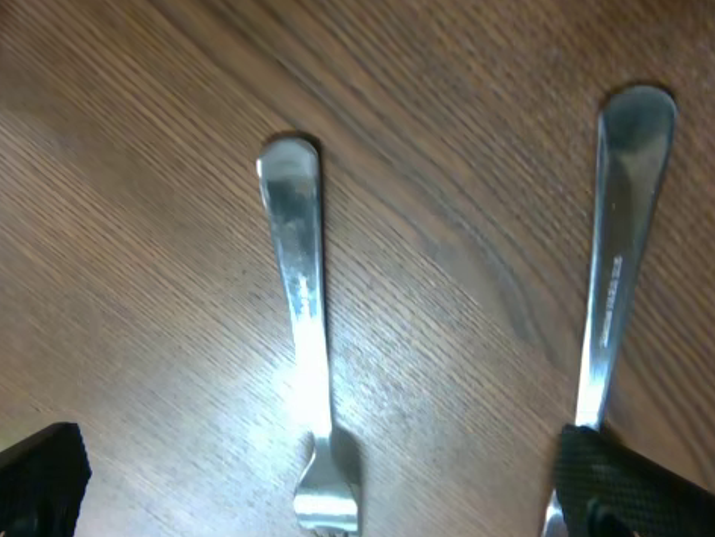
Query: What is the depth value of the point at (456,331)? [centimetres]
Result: That's 17.3 cm.
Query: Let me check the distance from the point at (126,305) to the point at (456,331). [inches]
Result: roughly 4.8 in
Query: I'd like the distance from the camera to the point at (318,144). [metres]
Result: The camera is 0.149 m from the point at (318,144).
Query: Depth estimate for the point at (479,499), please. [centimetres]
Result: The depth is 20.7 cm.
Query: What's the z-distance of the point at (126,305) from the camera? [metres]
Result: That's 0.181 m.
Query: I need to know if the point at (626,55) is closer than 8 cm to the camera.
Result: no
